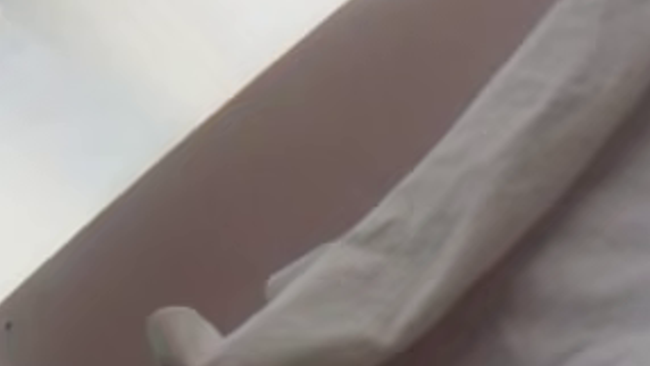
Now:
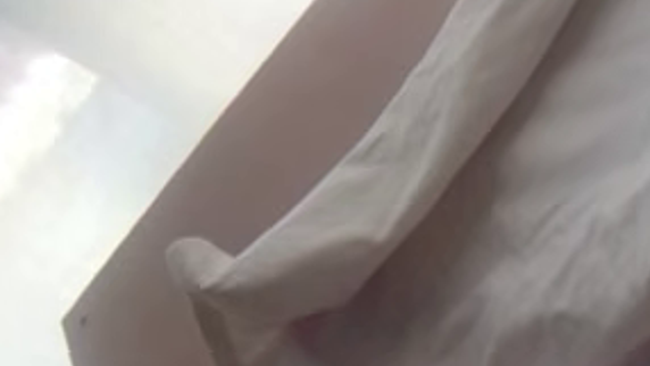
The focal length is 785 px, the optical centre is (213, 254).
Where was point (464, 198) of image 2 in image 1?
[470, 307]
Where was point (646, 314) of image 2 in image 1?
out of view
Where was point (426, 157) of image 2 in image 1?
[439, 258]
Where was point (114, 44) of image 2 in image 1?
[78, 23]
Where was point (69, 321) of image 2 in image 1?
out of view
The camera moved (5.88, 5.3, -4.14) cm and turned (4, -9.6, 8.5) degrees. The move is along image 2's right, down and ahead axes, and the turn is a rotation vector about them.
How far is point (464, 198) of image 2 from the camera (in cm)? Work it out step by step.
Match in image 1: (470, 307)
Lens distortion: too large to triangulate
Depth by eye ≈ 36.5 cm
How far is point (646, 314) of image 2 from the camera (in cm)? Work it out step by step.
Match in image 1: out of view, so can't triangulate
Depth by eye ≈ 24.1 cm
